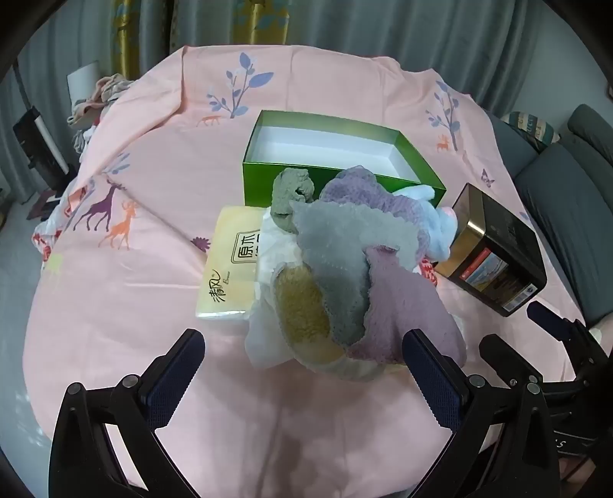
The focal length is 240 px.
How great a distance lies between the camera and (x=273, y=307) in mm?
154

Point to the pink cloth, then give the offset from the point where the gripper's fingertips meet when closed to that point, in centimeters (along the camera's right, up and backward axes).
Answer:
(114, 306), offset (-20.2, -1.3, -5.9)

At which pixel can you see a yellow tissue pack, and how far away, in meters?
(226, 264), 0.183 meters

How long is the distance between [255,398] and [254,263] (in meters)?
0.11

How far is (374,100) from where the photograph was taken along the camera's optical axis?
50.3 centimetres

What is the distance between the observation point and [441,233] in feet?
0.75

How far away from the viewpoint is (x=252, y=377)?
17.9cm

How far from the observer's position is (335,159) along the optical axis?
1.343 feet

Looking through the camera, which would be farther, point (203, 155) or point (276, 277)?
point (203, 155)

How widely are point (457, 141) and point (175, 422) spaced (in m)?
0.81

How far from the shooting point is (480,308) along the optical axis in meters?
0.25

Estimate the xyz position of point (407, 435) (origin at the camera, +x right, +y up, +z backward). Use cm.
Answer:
(9.3, -15.7, -15.6)

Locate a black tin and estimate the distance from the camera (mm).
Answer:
(498, 253), 205 mm

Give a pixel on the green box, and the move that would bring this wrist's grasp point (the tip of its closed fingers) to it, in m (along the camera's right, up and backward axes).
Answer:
(326,153), offset (0.042, 0.244, -0.289)

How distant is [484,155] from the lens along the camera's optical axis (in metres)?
0.52

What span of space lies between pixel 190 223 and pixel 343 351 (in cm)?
24.2

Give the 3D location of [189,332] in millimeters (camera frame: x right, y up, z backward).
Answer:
(-52, -32, -95)

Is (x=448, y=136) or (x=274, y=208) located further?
(x=448, y=136)

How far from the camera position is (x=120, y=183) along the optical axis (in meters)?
0.30

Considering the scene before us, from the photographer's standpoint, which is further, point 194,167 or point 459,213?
point 194,167

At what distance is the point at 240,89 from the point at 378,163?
39.0 centimetres
